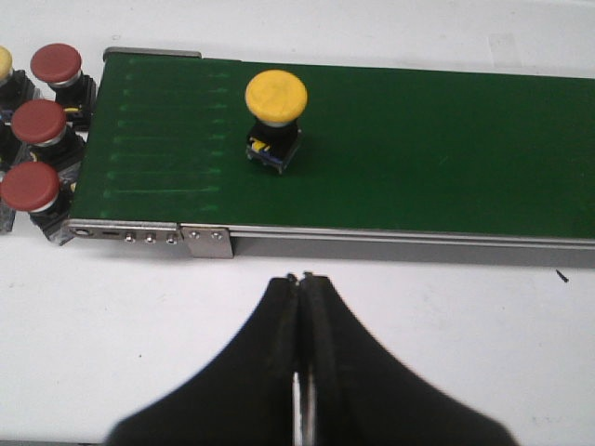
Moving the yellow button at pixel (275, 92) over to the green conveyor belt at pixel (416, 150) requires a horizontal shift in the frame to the right.
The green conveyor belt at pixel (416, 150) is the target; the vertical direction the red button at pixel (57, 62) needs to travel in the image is down.
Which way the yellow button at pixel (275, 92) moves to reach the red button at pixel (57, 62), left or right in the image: left.
